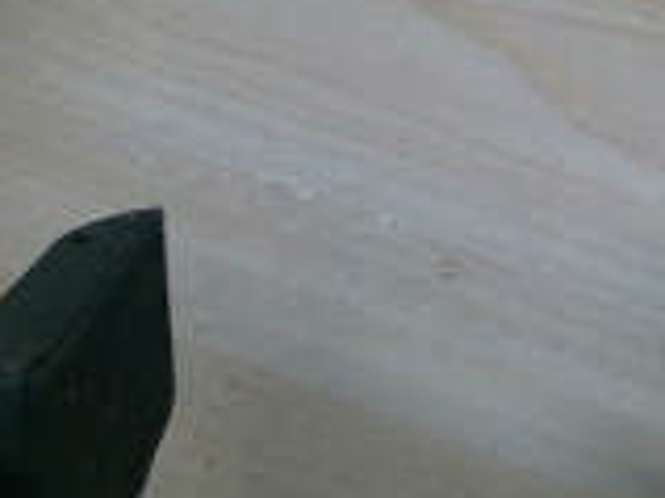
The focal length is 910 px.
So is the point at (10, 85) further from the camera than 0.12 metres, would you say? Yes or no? Yes.
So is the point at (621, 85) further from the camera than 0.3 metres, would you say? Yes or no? No.
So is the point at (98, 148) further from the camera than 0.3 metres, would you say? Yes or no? No.
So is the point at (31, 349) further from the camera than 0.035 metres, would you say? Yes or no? Yes.
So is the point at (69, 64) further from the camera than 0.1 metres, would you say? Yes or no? Yes.
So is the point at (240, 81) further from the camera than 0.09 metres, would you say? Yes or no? Yes.
